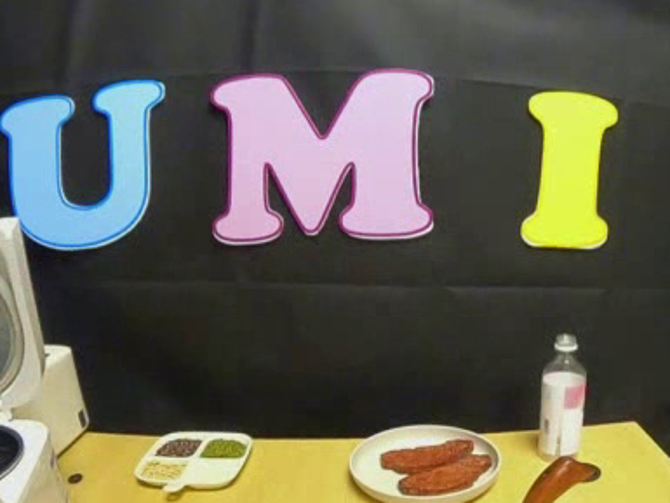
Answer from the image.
Question: How far off is the point at <453, 141> from whoever took this picture? (in inches)
Answer: about 35.1 inches

Question: How far off is the point at <9, 105> from whoever took this picture? (in inches)
Answer: about 34.3 inches

Question: How far off is the point at <246, 406> from whoever took this picture? (in inches)
Answer: about 36.7 inches

